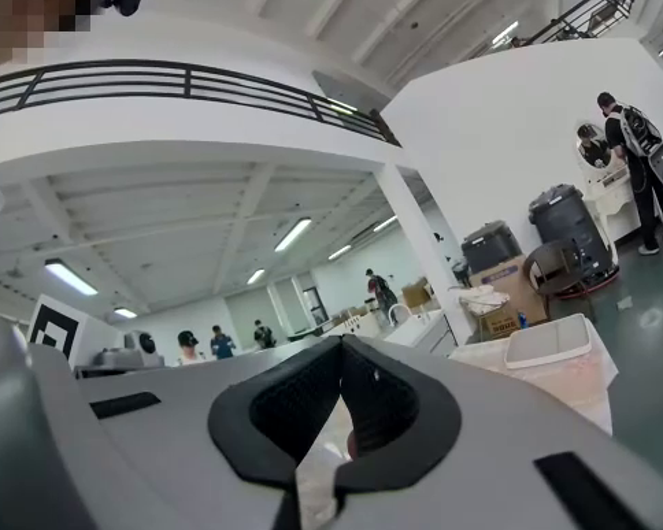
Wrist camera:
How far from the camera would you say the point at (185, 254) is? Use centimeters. 278.2 cm
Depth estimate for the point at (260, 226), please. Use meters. 3.039 m
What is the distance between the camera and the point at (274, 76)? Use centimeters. 205.7 cm
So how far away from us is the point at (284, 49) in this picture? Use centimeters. 219.3 cm
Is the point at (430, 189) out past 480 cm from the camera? no
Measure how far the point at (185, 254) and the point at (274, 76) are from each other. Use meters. 2.867 m
